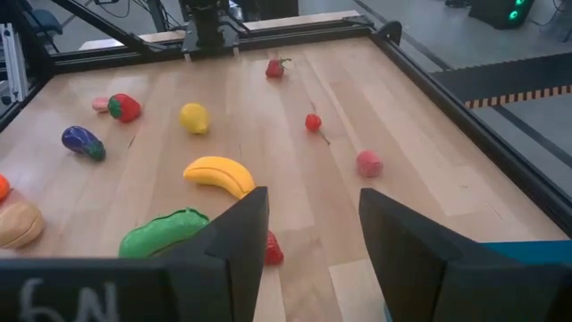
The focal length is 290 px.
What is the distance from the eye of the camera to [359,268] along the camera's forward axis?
0.906 ft

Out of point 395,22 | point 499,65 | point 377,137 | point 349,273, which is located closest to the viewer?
point 349,273

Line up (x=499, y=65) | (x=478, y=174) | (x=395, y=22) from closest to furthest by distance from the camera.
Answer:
1. (x=478, y=174)
2. (x=395, y=22)
3. (x=499, y=65)

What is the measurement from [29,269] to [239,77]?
0.572 metres

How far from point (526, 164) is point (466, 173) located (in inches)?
2.51

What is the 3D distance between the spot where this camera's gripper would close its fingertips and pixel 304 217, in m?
0.219

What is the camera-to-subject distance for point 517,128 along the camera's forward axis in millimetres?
1702

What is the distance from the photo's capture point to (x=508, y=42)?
2.560 meters

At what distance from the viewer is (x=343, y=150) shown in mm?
401

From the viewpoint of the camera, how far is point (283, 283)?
270 millimetres

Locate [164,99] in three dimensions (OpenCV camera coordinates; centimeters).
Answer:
(-21.8, -10.8, 52.6)

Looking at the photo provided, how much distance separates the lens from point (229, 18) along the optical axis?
66.6 centimetres

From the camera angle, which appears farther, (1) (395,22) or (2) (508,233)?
(1) (395,22)

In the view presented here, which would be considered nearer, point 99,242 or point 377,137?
point 99,242

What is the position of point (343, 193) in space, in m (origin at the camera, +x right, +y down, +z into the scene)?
(0.070, 0.041, 0.345)

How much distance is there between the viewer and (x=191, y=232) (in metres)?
0.299

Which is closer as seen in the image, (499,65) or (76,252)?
(76,252)

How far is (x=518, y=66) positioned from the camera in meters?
2.199

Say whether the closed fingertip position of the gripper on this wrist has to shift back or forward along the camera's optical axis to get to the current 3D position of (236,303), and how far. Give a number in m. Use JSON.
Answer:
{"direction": "back", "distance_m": 0.042}

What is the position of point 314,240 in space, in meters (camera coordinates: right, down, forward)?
(0.031, 0.084, 0.301)

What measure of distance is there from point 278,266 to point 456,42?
10.053 feet

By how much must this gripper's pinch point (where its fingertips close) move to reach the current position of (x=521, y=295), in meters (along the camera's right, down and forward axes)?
(0.025, 0.002, -0.066)

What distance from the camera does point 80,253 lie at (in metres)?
0.303

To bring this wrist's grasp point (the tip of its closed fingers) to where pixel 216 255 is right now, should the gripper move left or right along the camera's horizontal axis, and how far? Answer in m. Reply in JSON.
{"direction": "left", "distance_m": 0.025}

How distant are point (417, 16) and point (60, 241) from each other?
12.240ft

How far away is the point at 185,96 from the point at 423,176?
41.8 centimetres

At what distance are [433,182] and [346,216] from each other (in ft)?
0.401
